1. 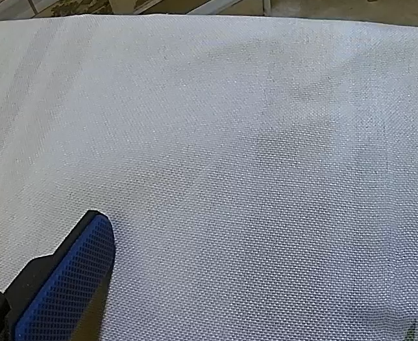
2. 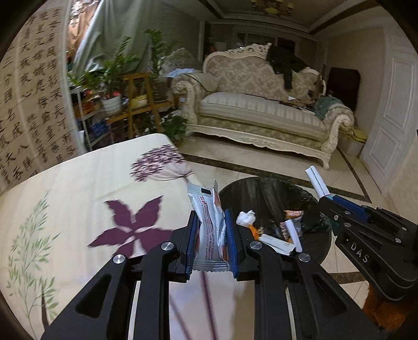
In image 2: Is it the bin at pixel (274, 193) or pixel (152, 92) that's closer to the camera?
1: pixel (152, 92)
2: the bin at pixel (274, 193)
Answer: 2
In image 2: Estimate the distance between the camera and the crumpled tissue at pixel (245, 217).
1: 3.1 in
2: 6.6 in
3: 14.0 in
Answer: 3
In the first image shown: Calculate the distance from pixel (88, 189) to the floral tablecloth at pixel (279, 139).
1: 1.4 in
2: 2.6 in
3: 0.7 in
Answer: 2
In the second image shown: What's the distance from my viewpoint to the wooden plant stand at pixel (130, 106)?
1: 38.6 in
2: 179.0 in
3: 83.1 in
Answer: 1
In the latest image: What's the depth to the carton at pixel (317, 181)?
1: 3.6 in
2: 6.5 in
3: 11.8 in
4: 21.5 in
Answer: 2
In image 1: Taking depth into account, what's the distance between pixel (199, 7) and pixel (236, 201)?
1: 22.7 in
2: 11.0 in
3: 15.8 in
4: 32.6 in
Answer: 4
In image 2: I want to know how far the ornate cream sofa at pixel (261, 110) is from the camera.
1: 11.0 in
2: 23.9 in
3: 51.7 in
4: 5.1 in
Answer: 3
